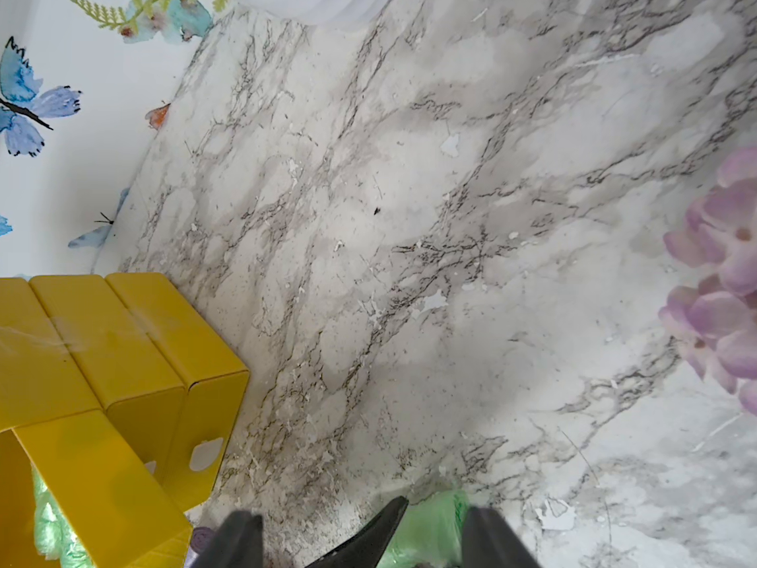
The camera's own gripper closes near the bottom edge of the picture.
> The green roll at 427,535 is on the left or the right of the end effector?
For the green roll at 427,535, it's right.
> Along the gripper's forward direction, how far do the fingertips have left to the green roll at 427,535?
16.6 centimetres more.
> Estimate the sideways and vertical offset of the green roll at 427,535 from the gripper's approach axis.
Shift 5.9 centimetres right and 22.8 centimetres down.
